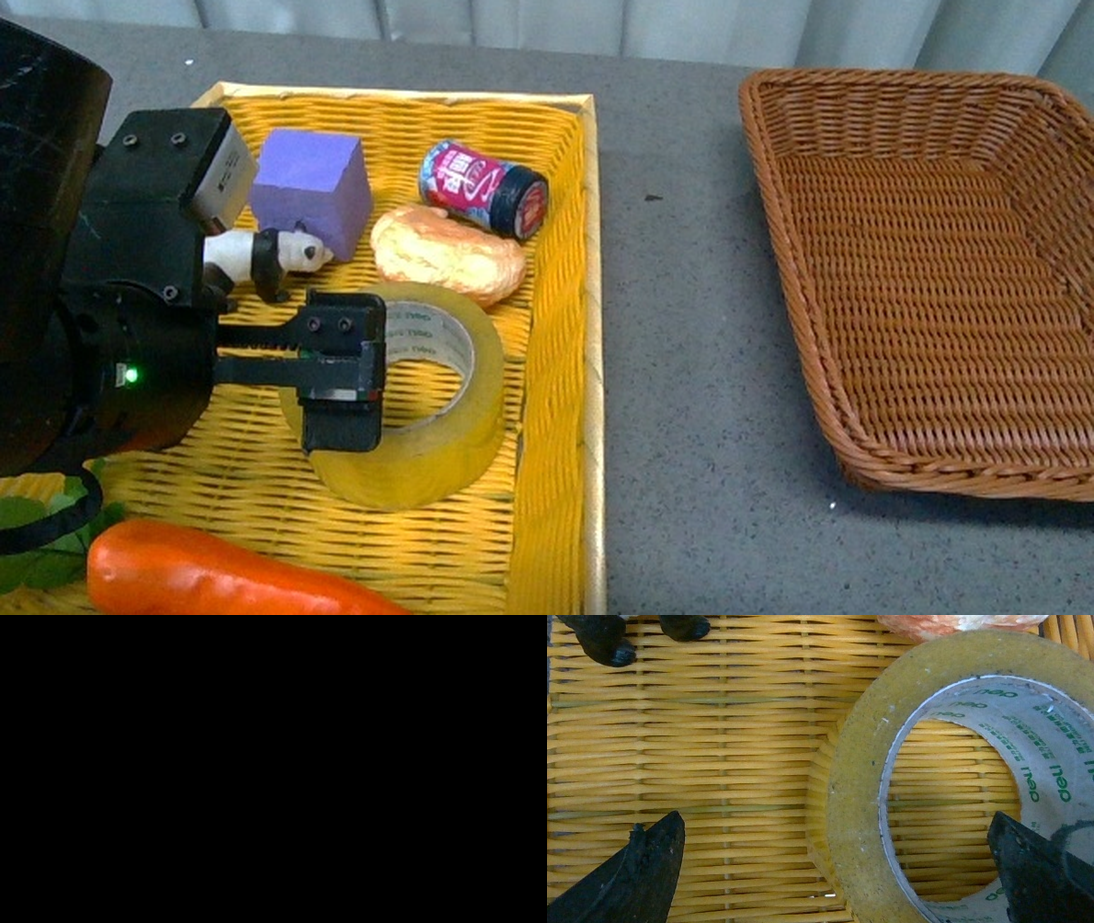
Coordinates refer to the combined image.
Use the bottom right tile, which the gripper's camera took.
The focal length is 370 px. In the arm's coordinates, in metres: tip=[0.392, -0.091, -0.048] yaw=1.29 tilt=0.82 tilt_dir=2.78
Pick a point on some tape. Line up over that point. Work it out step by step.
Tape: pixel (859, 799)
Going straight down, the gripper lands at: (836, 825)
Offset right in the image ≈ 0.005 m
Offset up in the image ≈ 0.007 m
Image right, in the arm's axes = (cos(yaw), sin(yaw)) = (cos(1.29), sin(1.29)) = (0.277, 0.961)
Image up, in the arm's axes = (-sin(yaw), cos(yaw)) = (-0.961, 0.277)
Move = offset right * image right + offset up * image up = 0.005 * (0.277, 0.961) + 0.007 * (-0.961, 0.277) = (-0.005, 0.007) m
Goal = tip + move = (0.392, -0.091) + (-0.005, 0.007) = (0.387, -0.084) m
Length of the move = sqrt((-0.005)^2 + 0.007^2) = 0.009 m
Lined up already (within 0.02 m)? 0.009 < 0.02, so yes
